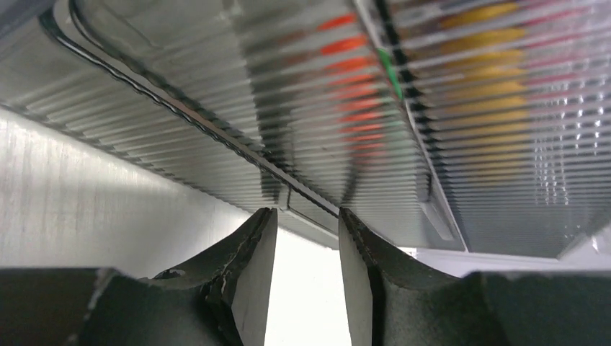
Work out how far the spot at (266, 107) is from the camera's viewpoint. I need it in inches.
Maybe 3.0 in.
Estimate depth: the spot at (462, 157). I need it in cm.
The camera is 9.0 cm from the spot at (462, 157).
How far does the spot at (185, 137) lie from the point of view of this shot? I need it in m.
The camera is 0.097 m from the spot at (185, 137).
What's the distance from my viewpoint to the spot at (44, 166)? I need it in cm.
9.7 cm or so.
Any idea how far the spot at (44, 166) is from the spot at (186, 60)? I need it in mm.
Straight line: 71 mm.
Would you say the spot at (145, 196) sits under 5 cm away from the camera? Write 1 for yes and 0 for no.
0
